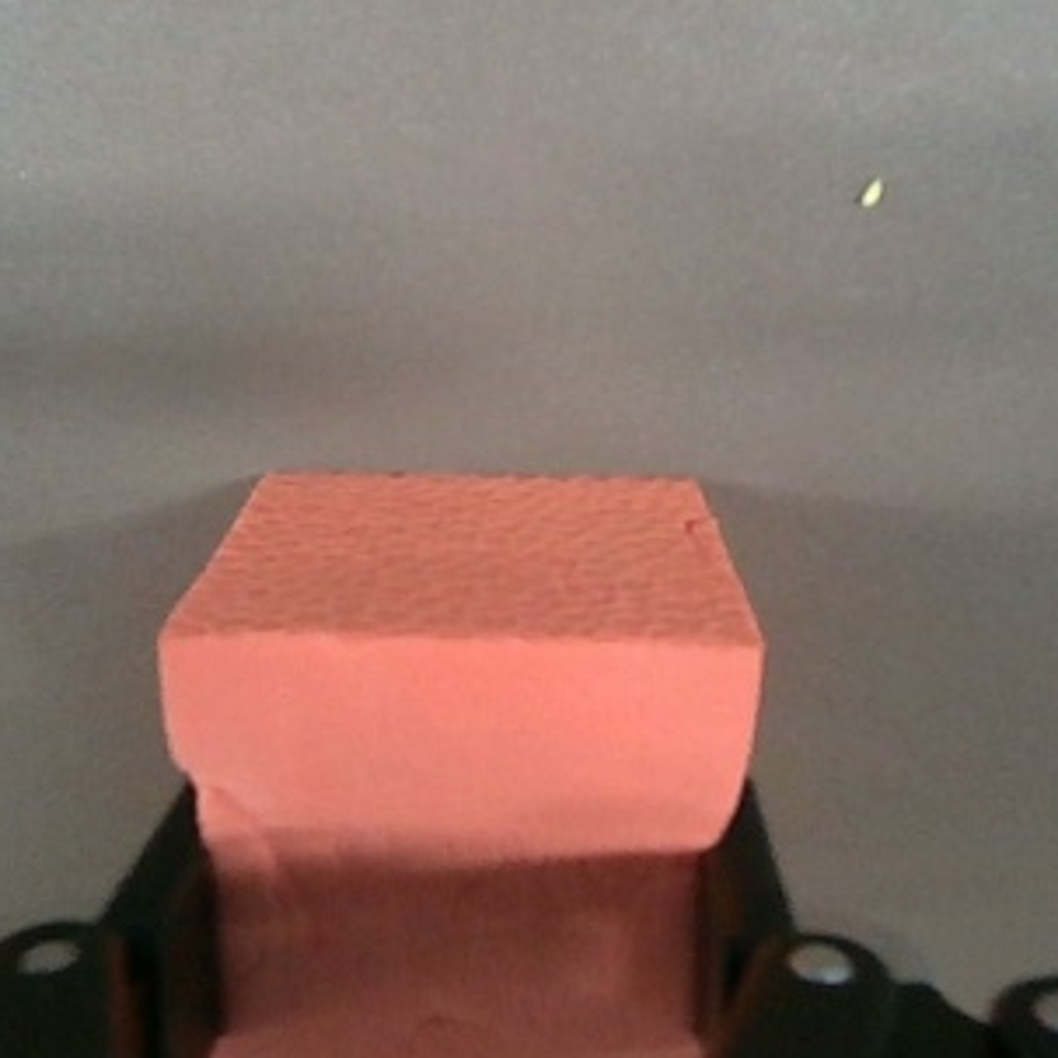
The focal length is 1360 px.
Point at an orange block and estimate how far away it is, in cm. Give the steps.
Pixel: (462, 700)
Edge pixels: (205, 826), (719, 831)
Span in pixels = sqrt((719 - 205)**2 + (831 - 826)**2) = 514 px
Physical span ~ 5.1 cm
Depth = focal length * physical span / span in pixels = 1360 * 5.1 / 514 = 13.5 cm
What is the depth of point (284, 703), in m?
0.13
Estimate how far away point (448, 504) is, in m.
0.17
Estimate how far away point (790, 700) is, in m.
0.19
